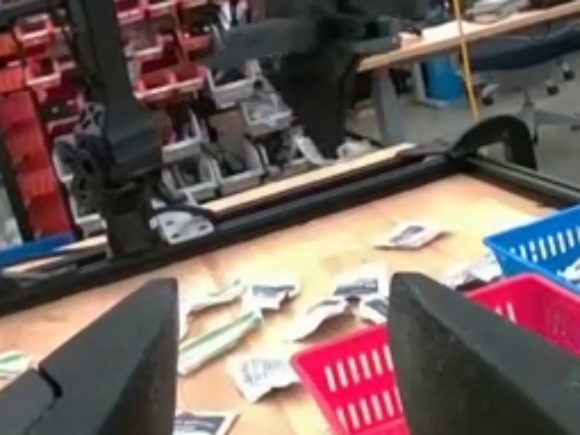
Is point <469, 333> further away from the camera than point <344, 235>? Nope.
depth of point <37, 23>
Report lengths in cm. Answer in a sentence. Measured from the camera, point <37, 23> is 228.7 centimetres away.
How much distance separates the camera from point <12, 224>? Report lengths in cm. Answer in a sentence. In this image, the depth of point <12, 224> is roughly 277.4 centimetres.
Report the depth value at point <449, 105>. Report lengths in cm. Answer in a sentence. Looking through the camera, point <449, 105> is about 393.5 centimetres away.
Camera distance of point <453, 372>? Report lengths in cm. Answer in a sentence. Point <453, 372> sits 8.6 centimetres from the camera.
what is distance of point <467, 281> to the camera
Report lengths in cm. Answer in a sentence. The range from the camera to point <467, 281> is 56.0 centimetres.
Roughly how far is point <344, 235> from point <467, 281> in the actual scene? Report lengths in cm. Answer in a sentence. The distance from point <344, 235> to point <467, 281> is 18.9 centimetres.
